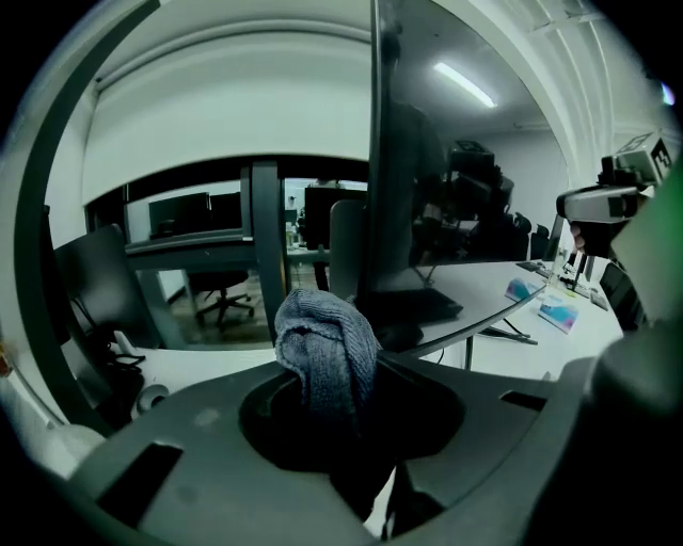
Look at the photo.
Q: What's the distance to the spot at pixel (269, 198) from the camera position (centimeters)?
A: It's 44.4 cm away.
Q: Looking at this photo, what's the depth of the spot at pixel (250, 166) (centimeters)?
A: It's about 40.3 cm away.
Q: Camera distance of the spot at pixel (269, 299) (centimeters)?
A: 52.9 cm, roughly.
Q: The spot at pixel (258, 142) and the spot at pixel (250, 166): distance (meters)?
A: My estimate is 0.082 m.
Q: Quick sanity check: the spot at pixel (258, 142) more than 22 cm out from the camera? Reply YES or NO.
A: YES
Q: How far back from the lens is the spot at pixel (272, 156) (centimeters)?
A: Depth: 38.6 cm.
